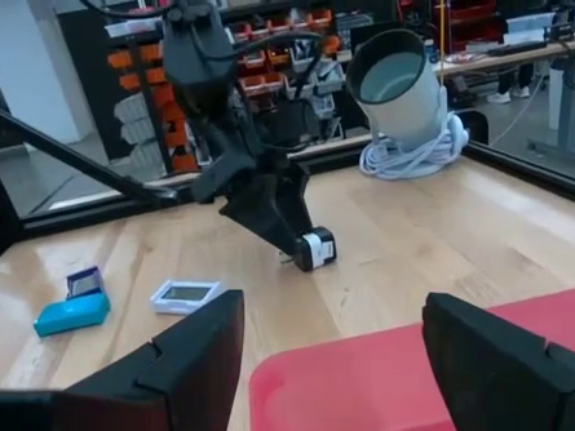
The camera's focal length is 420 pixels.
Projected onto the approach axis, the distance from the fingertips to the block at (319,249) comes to 29 centimeters.
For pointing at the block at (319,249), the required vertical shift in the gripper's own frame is down.
